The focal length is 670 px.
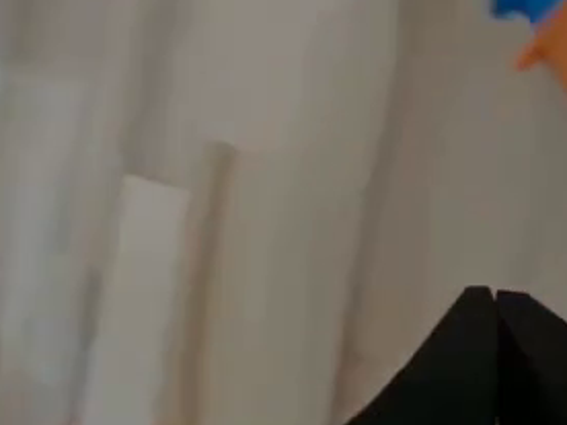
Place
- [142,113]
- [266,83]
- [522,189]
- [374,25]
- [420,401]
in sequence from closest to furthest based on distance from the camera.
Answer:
[420,401]
[522,189]
[374,25]
[266,83]
[142,113]

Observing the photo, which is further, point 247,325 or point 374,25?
point 247,325

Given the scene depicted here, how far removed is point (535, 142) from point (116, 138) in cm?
21.0

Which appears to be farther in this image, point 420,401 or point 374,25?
point 374,25

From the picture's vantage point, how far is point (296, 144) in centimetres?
29.9

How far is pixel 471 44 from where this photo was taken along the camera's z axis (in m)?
0.253

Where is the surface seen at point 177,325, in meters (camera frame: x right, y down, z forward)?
(-0.049, 0.054, 0.341)

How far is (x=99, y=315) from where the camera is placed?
36.8cm

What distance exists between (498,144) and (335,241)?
0.083m

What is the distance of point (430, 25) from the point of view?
262 millimetres

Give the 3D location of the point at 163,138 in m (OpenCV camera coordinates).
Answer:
(-0.055, -0.036, 0.339)

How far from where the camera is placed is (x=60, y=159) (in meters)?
0.377

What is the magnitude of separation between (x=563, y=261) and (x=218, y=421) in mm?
182

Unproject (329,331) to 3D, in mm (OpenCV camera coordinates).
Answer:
(21, 52, 295)

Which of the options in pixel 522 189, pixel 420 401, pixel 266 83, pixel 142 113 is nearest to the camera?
pixel 420 401

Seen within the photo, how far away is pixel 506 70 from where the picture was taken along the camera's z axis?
24.6 centimetres

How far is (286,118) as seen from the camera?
30.1 centimetres

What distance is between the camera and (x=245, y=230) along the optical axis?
316 mm

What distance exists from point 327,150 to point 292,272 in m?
0.057

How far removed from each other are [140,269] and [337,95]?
137mm

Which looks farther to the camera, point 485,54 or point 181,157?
point 181,157

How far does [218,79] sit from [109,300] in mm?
128

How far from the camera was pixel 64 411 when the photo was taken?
38.5 centimetres
